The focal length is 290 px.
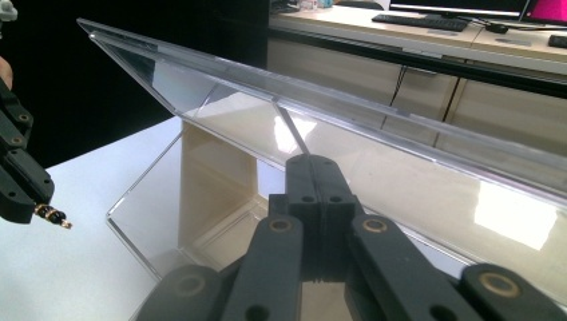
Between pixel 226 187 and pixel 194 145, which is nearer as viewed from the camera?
pixel 194 145

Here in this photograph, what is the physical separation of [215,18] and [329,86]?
0.739 meters

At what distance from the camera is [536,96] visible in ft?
3.960

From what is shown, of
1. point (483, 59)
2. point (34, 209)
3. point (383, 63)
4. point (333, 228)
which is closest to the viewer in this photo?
point (333, 228)

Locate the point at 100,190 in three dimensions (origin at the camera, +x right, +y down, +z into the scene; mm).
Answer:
(-328, 55, 521)

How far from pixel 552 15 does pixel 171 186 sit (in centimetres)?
193.3

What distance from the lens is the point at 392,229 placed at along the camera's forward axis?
6.8 cm

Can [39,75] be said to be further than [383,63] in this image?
No

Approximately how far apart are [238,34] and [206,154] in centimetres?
141.1

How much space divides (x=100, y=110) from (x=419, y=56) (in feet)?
4.085

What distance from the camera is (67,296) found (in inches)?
14.14

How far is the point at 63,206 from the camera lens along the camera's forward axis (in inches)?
19.14

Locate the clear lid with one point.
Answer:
[347, 100]

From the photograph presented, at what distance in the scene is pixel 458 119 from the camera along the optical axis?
4.635ft

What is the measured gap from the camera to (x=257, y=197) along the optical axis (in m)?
0.307

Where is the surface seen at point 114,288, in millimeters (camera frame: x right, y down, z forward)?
(-216, 164, 369)

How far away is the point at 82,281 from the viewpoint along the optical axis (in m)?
0.375

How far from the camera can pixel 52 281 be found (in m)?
0.374
